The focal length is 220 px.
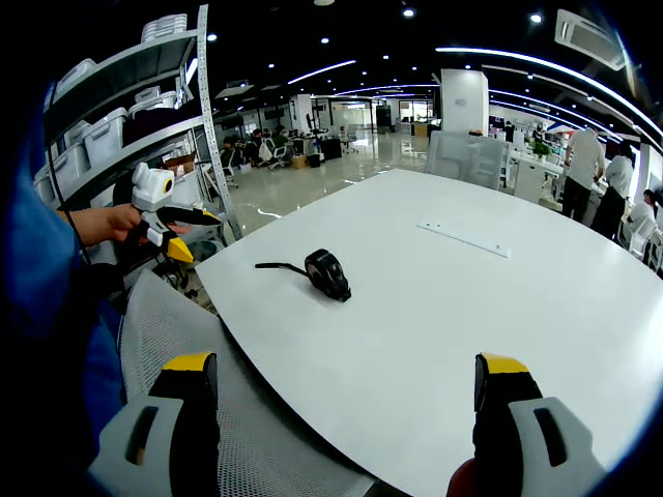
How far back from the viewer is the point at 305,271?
514 millimetres

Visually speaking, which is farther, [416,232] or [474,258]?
[416,232]

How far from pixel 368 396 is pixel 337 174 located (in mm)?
4116

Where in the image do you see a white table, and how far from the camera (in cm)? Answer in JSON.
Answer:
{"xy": [445, 321], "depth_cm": 35.7}

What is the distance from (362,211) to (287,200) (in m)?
2.67

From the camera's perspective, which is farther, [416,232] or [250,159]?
[250,159]

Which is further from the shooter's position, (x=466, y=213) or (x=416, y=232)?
(x=466, y=213)

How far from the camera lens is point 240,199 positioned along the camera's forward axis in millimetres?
3616

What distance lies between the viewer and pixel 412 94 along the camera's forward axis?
199.67 inches

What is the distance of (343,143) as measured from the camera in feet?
17.86

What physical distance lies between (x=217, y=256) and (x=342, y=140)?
5762 mm

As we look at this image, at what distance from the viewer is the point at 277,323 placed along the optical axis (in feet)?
1.31

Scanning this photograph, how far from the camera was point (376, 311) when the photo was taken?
40.2cm

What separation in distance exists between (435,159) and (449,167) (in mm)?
96

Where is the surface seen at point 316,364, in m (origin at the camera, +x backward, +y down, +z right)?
(-0.321, 0.178, -0.037)

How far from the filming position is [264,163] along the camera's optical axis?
5.30 m

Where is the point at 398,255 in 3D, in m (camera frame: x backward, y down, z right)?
(-0.534, 0.003, 0.147)

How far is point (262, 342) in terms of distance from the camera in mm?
363
